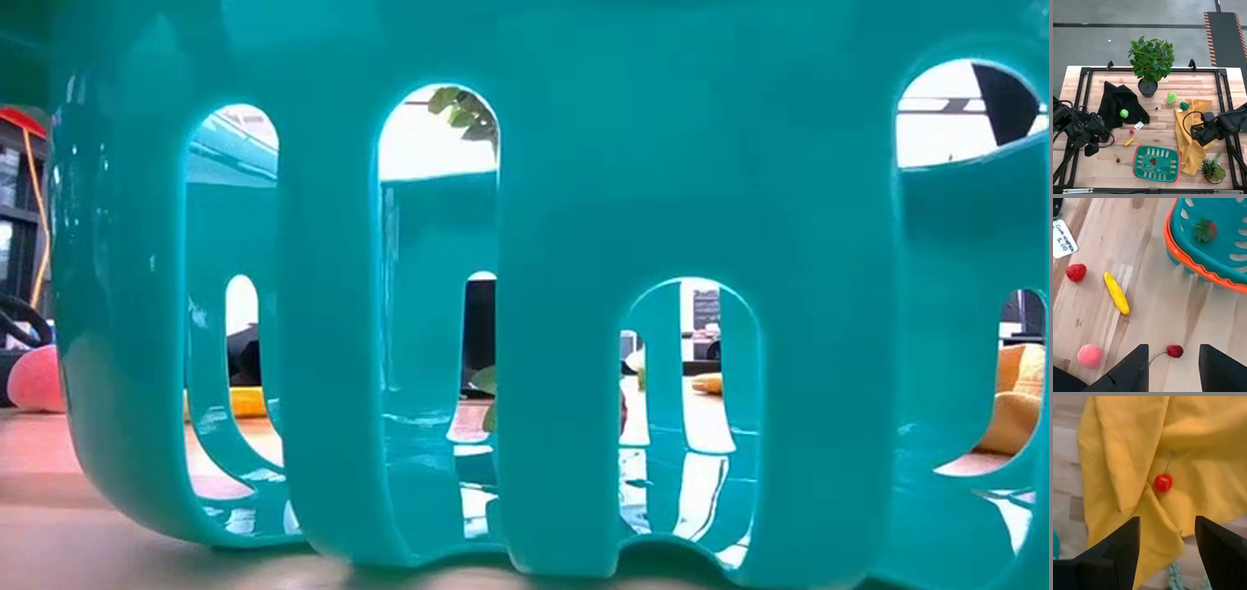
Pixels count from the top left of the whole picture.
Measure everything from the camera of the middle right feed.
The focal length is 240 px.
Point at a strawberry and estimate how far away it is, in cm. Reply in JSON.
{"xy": [1076, 272], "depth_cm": 31.9}
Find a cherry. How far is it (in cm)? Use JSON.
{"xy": [1173, 350], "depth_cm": 34.2}
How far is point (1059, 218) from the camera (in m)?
0.34
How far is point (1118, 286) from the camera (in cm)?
33.6
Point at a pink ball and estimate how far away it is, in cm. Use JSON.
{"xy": [1090, 354], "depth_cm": 30.4}
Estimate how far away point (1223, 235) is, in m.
0.41
